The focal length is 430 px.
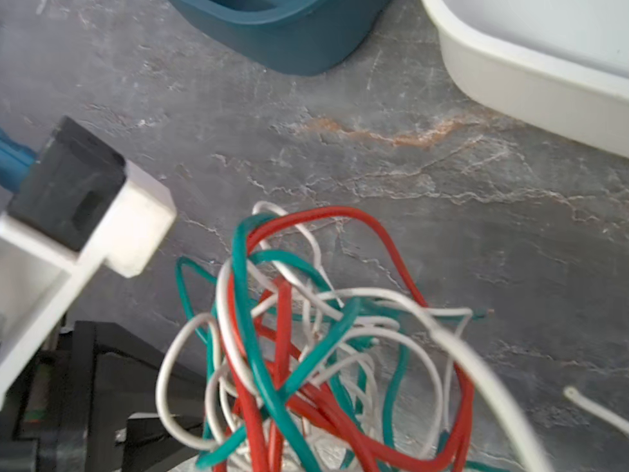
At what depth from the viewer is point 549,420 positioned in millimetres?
196

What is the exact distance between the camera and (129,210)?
138 millimetres

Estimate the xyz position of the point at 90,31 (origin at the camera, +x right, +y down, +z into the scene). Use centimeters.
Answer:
(-17.4, -14.6, 32.9)

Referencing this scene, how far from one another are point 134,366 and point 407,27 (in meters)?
0.218

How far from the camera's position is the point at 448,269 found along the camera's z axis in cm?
22.1

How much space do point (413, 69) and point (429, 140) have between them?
0.039 m

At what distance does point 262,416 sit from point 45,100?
0.344m

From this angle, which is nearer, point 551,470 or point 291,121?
point 551,470

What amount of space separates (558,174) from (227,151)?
0.575 ft

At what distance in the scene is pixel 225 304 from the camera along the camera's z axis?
8.9 cm

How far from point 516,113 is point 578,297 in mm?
82

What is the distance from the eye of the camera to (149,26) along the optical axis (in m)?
0.311

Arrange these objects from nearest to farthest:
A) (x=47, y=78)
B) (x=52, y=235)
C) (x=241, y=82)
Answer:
(x=52, y=235), (x=241, y=82), (x=47, y=78)

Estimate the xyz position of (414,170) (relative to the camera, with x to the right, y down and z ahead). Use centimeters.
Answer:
(5.0, -3.0, 23.7)

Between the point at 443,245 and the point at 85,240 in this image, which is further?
the point at 443,245

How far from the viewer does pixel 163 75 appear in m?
0.299

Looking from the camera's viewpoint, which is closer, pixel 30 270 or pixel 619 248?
pixel 30 270

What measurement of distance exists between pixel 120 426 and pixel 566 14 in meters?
0.266

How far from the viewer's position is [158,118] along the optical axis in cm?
29.1

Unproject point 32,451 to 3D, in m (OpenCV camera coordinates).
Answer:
(-0.087, 0.062, 0.119)

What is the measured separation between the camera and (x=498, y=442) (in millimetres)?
198

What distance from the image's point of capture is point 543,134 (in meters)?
0.224

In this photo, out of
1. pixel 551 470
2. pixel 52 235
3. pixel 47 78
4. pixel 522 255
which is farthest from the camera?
pixel 47 78
